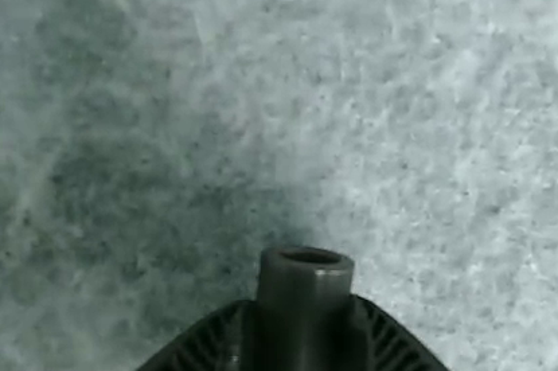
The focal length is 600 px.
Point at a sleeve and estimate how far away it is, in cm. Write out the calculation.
Location: (295, 351)
Endpoints: (241, 338), (346, 349)
Apparent span = √((346 − 241)² + (349 − 338)²) = 106 px
Actual span ≈ 2.1 cm
Distance from the camera = focal length × actual span ÷ apparent span = 600 × 2.1 ÷ 106 = 11.9 cm
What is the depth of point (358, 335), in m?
0.115
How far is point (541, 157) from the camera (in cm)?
14.5
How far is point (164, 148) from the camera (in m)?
0.145
